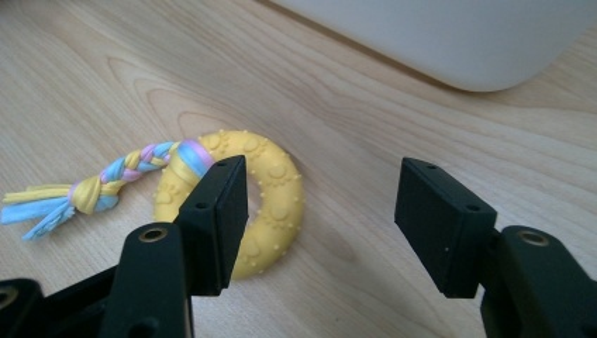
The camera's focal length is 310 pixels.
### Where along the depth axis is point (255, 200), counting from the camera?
153 millimeters

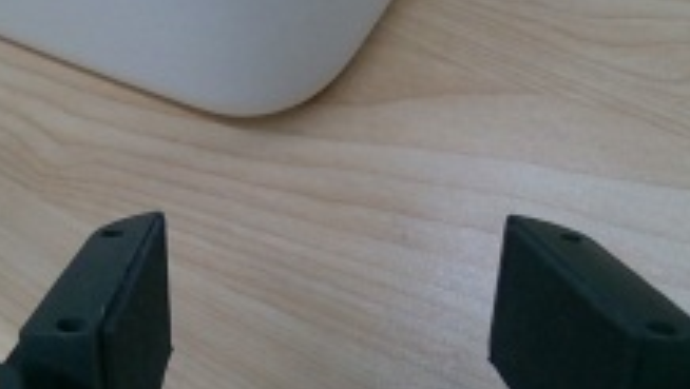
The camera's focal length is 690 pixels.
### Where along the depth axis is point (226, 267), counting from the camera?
179 millimeters

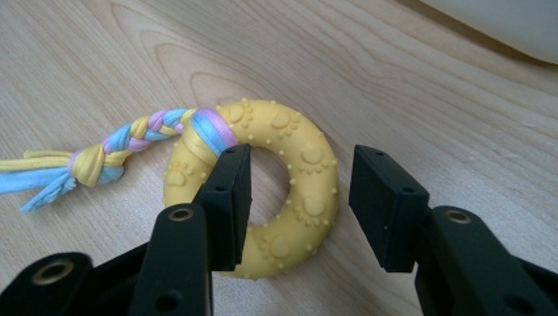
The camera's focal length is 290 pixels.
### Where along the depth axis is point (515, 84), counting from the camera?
121 millimeters

